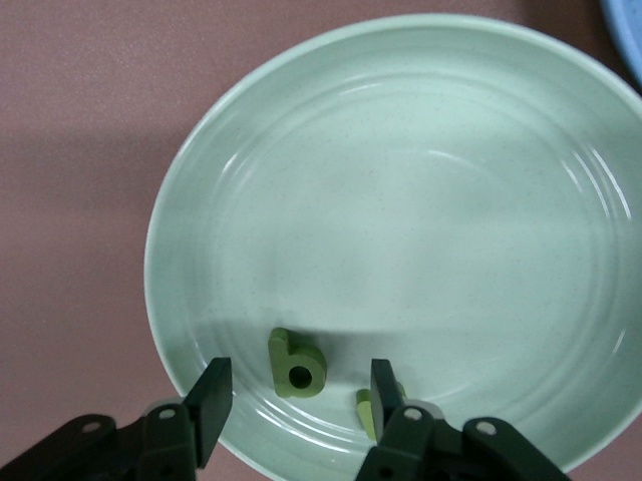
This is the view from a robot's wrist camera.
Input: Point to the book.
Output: Not visible
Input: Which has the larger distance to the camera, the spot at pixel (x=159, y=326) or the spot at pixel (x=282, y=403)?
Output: spot at pixel (x=282, y=403)
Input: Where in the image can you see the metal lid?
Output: Not in the image
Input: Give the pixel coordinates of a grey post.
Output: Not visible
